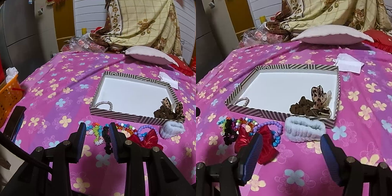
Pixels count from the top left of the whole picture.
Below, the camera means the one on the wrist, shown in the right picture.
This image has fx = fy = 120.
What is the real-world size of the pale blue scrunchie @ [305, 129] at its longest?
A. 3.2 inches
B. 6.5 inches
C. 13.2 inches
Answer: A
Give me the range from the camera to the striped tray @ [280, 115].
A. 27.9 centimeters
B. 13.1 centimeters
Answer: A
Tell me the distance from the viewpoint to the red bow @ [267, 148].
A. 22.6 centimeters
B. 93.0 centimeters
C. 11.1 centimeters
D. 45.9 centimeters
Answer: A
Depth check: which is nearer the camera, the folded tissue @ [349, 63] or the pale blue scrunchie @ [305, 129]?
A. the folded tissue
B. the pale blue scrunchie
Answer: B
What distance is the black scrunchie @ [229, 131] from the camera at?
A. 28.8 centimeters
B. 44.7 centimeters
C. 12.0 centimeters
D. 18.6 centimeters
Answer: A
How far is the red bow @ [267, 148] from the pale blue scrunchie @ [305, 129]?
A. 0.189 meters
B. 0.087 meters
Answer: B
